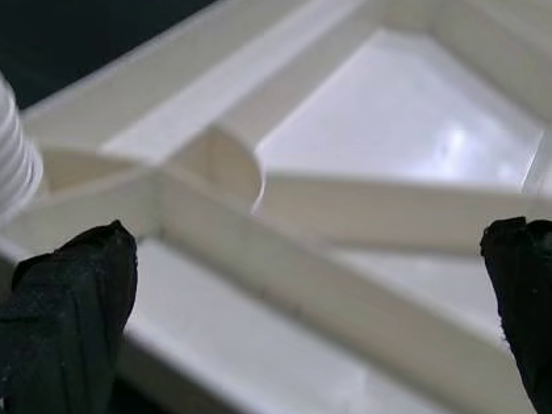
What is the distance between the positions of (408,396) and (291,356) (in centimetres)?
3.8

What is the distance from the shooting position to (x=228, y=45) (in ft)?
0.945

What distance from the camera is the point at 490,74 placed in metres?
0.308

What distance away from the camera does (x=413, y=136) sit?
26.4 centimetres

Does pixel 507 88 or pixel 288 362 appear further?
pixel 507 88

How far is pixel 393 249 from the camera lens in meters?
0.203

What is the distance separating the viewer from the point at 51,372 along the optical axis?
6.7 centimetres

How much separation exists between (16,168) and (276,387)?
10.2 cm

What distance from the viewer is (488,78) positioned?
30.9 cm

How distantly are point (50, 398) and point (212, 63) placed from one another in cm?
23.4

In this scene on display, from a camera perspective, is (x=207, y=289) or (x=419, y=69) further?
(x=419, y=69)

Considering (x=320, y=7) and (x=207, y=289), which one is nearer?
(x=207, y=289)

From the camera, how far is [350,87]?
29.0 centimetres

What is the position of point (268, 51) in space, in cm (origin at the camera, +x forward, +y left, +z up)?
(29.9, 0.5, 8.8)

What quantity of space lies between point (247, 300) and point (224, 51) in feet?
0.508

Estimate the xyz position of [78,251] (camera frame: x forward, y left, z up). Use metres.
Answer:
(0.088, 0.033, -0.007)

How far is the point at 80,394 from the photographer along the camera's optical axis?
75 mm

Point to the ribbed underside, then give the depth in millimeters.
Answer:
(409,129), 268 millimeters
